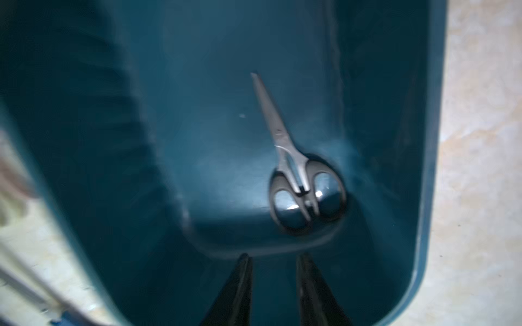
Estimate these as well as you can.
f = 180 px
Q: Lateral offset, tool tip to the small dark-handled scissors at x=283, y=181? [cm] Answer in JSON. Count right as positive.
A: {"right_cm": 1.4}
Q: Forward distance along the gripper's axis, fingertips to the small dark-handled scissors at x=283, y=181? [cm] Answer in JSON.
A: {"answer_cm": 5.7}
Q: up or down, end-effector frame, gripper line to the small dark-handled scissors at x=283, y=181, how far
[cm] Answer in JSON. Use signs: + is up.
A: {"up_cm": 1.1}
